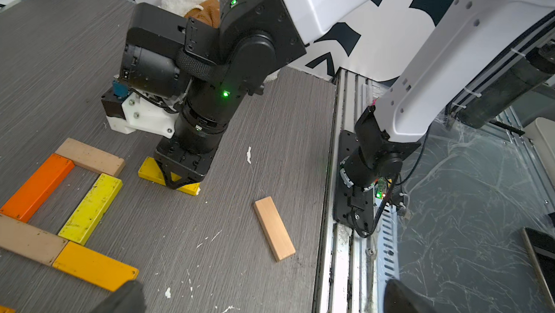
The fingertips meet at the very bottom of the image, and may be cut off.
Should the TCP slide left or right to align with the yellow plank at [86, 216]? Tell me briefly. Left, judging by the image.
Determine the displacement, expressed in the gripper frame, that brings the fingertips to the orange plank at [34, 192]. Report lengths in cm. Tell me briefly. Shift 29.5 cm left, 10.1 cm down and 21.0 cm forward.
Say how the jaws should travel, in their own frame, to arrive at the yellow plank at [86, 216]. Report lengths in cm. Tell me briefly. Shift 22.6 cm left, 12.8 cm down and 19.6 cm forward.
